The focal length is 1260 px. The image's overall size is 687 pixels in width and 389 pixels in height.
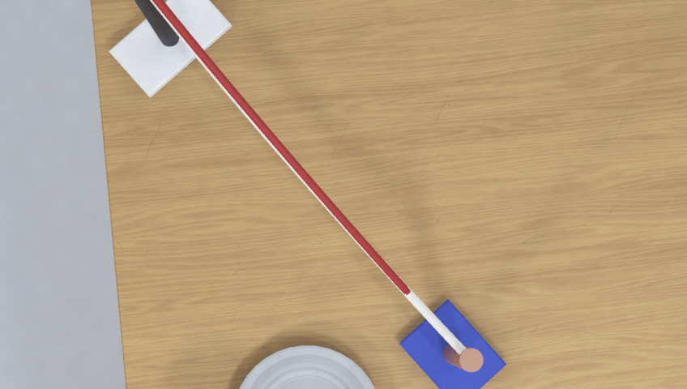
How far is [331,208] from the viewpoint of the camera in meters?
1.235

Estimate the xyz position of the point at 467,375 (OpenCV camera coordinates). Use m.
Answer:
(0.137, 0.199, 1.382)

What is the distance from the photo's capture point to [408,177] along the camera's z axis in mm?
1418

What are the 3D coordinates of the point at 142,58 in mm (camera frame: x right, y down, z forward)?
(-227, -153, 1414)

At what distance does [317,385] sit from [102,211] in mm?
1055

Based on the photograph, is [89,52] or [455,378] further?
[89,52]

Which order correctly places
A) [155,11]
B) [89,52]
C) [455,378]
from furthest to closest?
1. [89,52]
2. [455,378]
3. [155,11]

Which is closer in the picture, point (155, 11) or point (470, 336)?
point (155, 11)

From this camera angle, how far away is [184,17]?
141.9 centimetres

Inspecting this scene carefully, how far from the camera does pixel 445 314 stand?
1388 mm

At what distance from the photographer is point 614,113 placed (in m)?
1.426

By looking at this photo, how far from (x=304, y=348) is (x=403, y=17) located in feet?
1.283

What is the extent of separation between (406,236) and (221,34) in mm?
310

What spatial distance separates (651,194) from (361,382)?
389mm

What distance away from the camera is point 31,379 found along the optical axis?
2.312 m

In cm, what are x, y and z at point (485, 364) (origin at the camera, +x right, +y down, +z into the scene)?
(15.6, 18.7, 138.3)

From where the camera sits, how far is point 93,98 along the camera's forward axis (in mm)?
2363

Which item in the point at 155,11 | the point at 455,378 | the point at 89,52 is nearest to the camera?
the point at 155,11

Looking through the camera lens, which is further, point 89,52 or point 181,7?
point 89,52

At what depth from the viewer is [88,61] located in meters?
2.369

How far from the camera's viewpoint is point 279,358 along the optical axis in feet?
4.532

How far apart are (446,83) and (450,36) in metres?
0.054

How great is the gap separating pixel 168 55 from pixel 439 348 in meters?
0.446
